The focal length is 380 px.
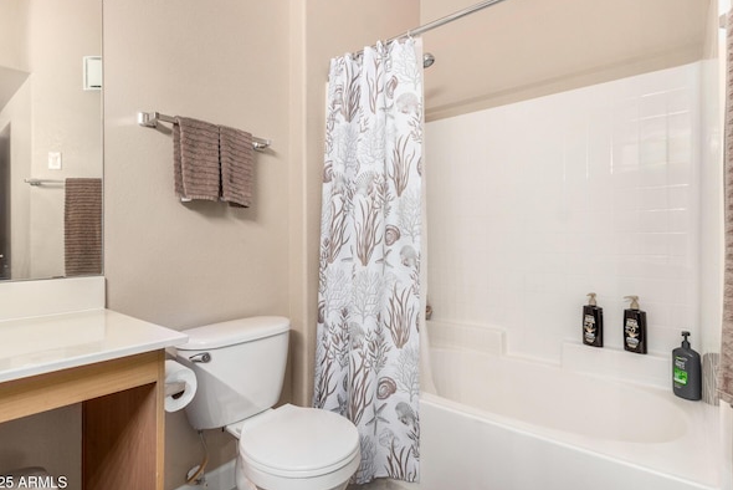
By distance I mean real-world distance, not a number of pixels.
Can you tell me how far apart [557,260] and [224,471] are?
1.89 metres

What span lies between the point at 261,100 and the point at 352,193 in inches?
24.3

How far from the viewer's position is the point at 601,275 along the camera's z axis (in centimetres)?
189

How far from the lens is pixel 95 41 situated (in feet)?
4.38

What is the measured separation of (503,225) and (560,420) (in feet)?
3.41

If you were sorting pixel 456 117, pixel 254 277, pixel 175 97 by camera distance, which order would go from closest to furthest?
pixel 175 97 → pixel 254 277 → pixel 456 117

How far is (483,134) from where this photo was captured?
229cm

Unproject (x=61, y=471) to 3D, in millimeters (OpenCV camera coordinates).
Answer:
(-975, 725, 1266)

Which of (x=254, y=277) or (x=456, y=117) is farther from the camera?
(x=456, y=117)

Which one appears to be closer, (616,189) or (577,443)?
(577,443)

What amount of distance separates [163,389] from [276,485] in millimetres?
444

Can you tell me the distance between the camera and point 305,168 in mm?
1886

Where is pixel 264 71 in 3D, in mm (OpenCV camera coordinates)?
(-484, -824, 1828)

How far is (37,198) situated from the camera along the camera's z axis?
1.25 m

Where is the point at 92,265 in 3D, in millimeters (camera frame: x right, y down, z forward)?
(-929, 69, 1332)

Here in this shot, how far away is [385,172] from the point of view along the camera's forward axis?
5.54ft

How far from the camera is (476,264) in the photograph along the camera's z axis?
231 cm

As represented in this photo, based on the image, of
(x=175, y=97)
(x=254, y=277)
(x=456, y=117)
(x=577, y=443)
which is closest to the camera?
(x=577, y=443)

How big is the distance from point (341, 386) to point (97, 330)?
41.0 inches

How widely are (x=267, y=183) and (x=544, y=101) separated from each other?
1544 millimetres

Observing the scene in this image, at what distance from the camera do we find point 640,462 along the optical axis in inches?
44.0

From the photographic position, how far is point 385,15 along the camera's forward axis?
7.61ft

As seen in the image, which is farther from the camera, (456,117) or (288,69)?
(456,117)
